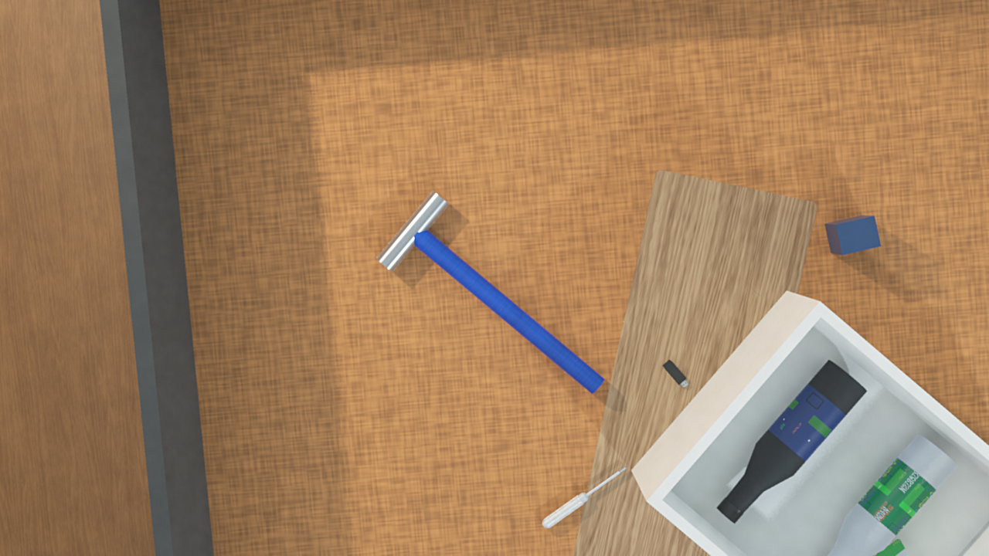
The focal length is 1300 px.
From the screwdriver @ (573, 504), how far is the bottle @ (794, 436)? Give it in metres. 0.29 m
Longest side of the bottle @ (794, 436) — how long? Give it in metres. 0.23 m
Could a parallel gripper set to 0.09 m close around the bottle @ (794, 436)? (yes/no) Yes
How far does the camera sit from the bottle @ (794, 436)? Give it in metres. 1.59 m
